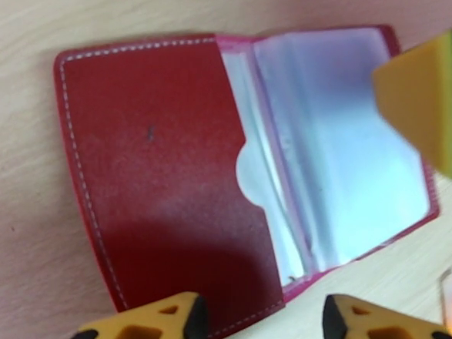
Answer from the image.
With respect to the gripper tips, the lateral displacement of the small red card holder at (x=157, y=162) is 0.036 m to the left.
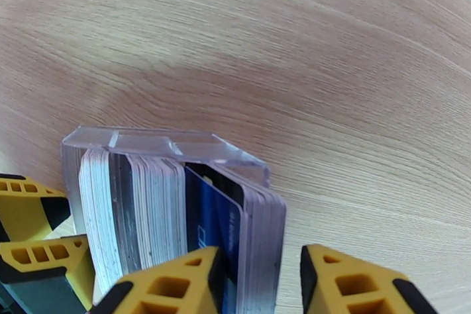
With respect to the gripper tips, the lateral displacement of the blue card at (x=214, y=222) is 0.018 m to the left.
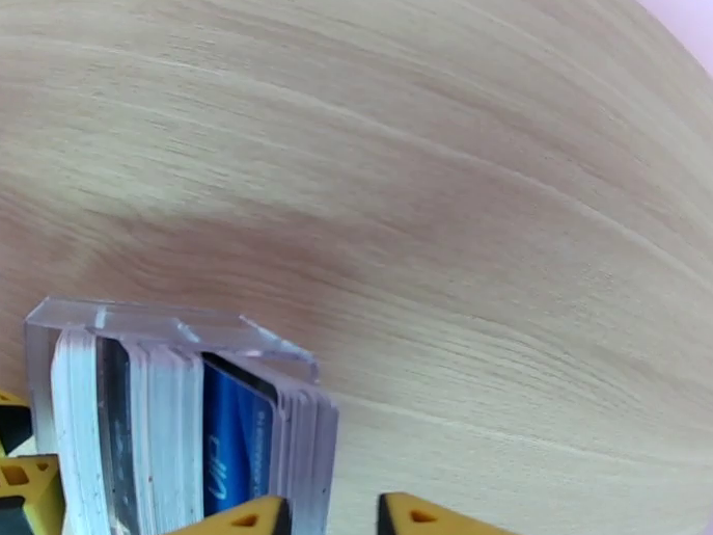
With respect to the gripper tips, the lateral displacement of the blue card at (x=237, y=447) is 0.026 m to the left.
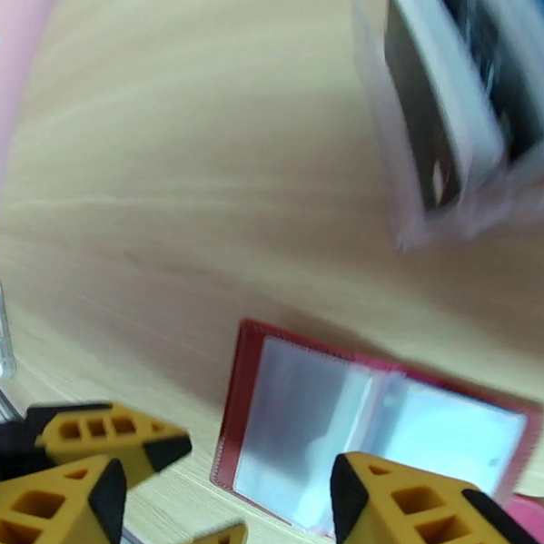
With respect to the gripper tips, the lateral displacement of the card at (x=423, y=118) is 0.070 m to the right.
